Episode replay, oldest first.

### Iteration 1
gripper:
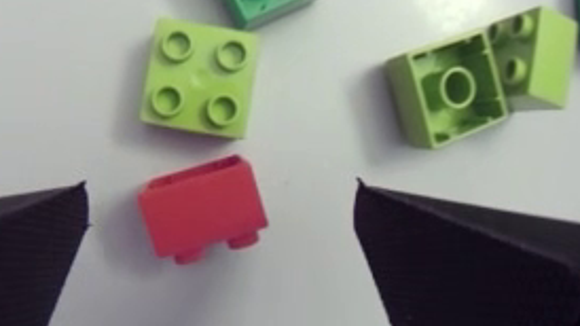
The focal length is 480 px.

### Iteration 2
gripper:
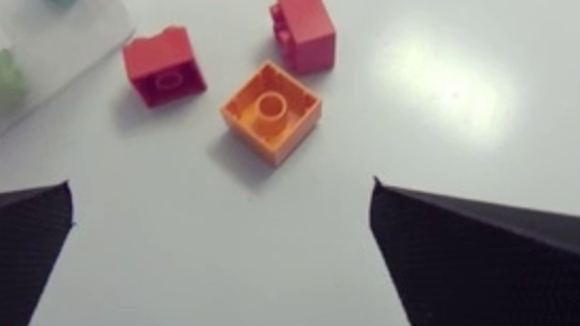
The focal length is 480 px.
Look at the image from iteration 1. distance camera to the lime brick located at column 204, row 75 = 135mm
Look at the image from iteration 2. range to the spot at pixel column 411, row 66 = 231mm
